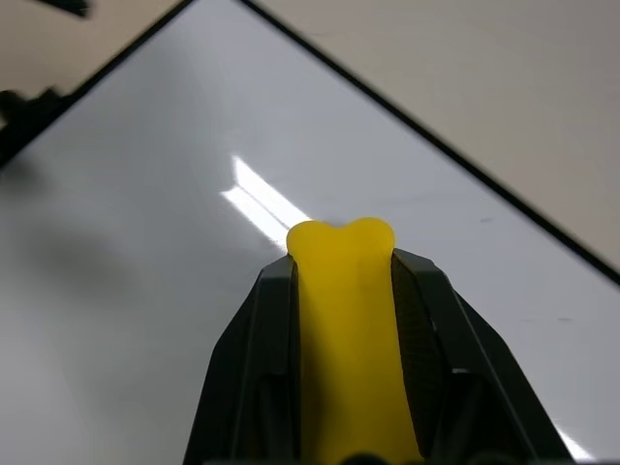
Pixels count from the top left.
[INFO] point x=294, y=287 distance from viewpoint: 3.6in
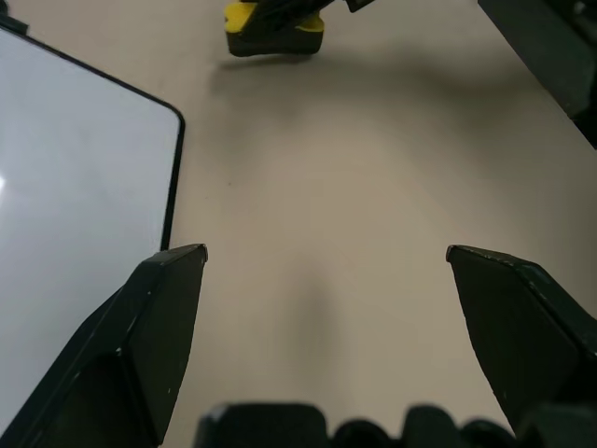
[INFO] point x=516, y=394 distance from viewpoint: 2.8in
